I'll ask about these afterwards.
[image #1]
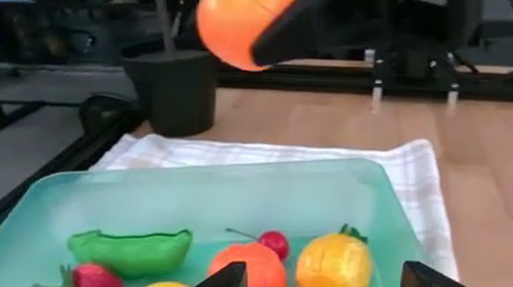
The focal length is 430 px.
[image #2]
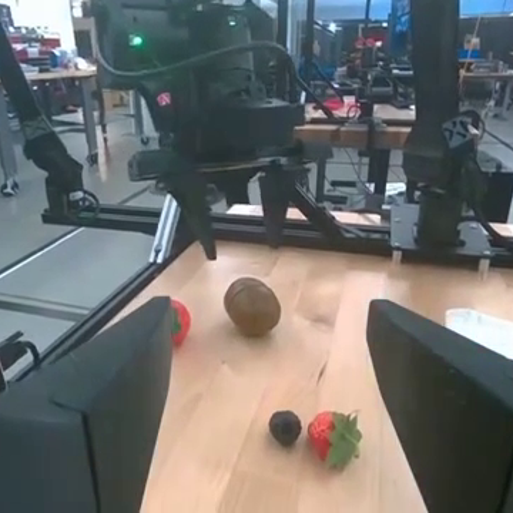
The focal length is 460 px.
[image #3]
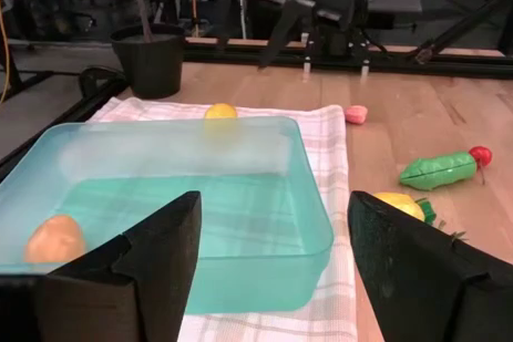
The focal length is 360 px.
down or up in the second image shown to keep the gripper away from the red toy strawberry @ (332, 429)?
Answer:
Up.
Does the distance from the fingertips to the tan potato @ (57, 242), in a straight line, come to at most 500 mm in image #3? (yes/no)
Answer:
Yes.
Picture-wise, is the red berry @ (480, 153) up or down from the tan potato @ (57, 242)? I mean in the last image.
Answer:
Up.
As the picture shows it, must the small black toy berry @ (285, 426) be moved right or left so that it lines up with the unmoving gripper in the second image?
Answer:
Left.
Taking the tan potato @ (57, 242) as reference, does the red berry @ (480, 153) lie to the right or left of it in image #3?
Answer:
Right.
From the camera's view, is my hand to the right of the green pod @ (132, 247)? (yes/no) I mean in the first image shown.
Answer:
Yes.
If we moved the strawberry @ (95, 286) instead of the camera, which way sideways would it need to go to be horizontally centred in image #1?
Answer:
Right.
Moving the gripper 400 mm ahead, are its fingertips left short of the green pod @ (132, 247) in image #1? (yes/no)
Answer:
No.
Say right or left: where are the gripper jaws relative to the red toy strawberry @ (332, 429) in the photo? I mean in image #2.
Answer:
Left.
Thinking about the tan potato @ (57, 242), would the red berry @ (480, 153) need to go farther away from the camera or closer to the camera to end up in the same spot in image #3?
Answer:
Closer.
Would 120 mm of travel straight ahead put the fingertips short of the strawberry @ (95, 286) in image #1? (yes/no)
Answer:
Yes.
